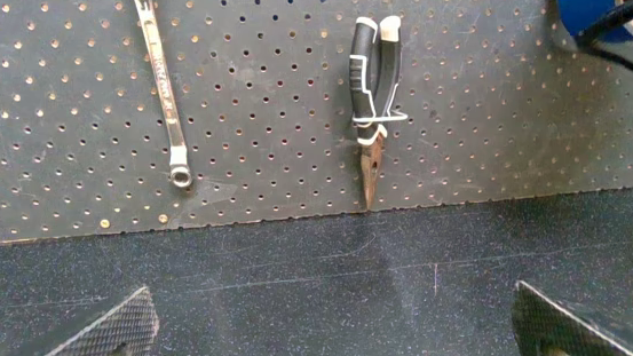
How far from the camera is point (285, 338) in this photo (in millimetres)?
256

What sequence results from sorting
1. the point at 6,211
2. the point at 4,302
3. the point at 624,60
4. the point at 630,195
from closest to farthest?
the point at 624,60 < the point at 4,302 < the point at 6,211 < the point at 630,195

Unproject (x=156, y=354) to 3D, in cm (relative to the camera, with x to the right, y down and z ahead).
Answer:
(-10.6, 11.7, 24.9)

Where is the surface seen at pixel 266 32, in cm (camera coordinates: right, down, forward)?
(-4.0, -11.7, 29.6)

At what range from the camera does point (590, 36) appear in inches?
10.59

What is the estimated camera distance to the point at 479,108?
1.123ft

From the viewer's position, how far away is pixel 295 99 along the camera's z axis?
31.9 centimetres

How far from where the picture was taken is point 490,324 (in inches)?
10.25

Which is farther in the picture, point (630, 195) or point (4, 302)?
point (630, 195)

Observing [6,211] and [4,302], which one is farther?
[6,211]

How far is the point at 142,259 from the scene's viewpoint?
323mm

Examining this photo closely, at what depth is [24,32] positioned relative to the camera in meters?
0.278

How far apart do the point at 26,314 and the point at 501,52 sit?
0.437 metres

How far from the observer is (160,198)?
0.341 metres

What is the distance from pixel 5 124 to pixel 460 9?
38.6cm

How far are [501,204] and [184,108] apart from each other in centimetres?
32.0

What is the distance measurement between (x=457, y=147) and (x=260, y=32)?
0.688ft

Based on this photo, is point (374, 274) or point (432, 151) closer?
point (374, 274)

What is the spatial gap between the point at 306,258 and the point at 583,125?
0.303m

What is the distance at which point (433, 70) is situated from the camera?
0.324 metres

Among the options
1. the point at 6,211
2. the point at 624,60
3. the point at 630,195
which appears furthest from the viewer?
the point at 630,195

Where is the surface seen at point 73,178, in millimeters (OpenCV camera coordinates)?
(-211, 0, 325)

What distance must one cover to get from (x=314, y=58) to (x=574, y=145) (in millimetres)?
279
